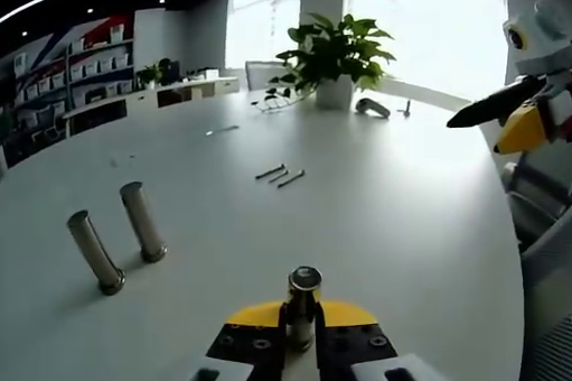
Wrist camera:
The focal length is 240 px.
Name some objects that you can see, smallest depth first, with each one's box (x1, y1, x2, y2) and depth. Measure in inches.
green potted plant: [265, 13, 395, 109]; 26.9 in
gray mesh chair: [245, 62, 285, 91]; 59.4 in
green potted plant: [137, 64, 162, 90]; 92.0 in
white desk: [62, 77, 240, 120]; 110.6 in

